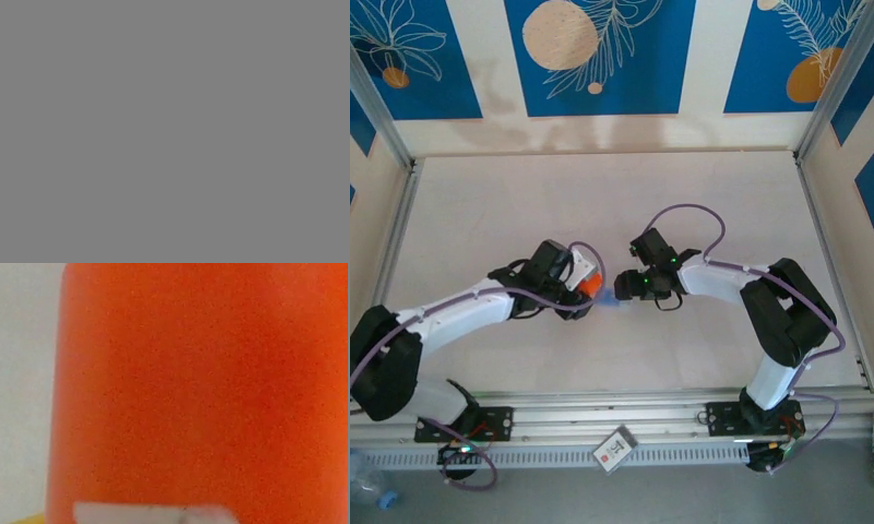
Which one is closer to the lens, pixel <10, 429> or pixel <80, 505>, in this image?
Pixel <80, 505>

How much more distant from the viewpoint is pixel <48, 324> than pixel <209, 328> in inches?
4.6 inches

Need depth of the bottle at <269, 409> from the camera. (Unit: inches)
2.0 inches

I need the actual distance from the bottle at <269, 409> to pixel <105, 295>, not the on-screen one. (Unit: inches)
0.9 inches

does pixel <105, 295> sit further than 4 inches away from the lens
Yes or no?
No

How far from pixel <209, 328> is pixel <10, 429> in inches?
5.1 inches

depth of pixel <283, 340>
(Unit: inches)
2.0 inches

